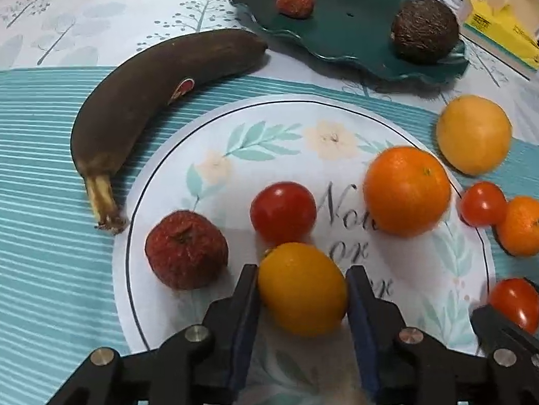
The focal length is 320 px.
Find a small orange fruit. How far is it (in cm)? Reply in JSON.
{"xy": [405, 182], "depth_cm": 13.6}
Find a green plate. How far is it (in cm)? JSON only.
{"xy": [347, 28], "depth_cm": 26.0}
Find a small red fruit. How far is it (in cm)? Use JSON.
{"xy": [187, 252], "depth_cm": 10.4}
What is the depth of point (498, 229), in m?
0.169
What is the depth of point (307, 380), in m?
0.112
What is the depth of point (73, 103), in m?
0.155
